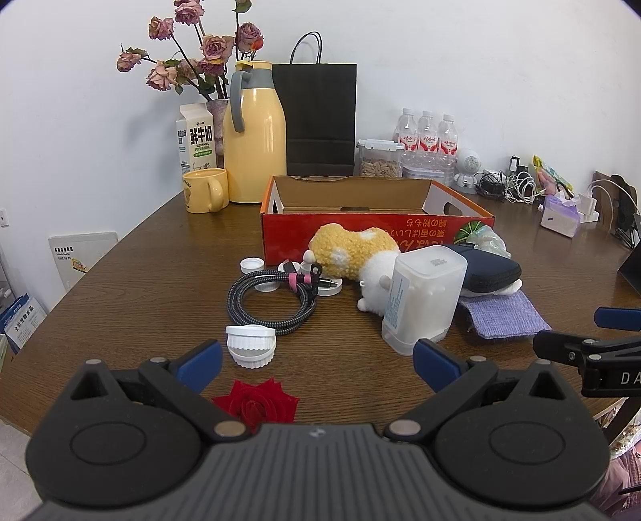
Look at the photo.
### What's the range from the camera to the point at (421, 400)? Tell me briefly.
In this image, the depth of the point at (421, 400) is roughly 20.6 cm.

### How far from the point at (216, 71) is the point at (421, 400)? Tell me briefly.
The distance from the point at (421, 400) to the point at (216, 71) is 70.8 cm.

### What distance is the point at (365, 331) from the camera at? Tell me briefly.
Looking through the camera, the point at (365, 331) is about 27.8 cm away.

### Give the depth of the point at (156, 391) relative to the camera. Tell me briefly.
Relative to the camera, the point at (156, 391) sits at a depth of 7.3 cm.

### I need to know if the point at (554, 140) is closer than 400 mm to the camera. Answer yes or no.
No

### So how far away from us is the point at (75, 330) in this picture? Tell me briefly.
In this image, the depth of the point at (75, 330) is roughly 25.2 cm.

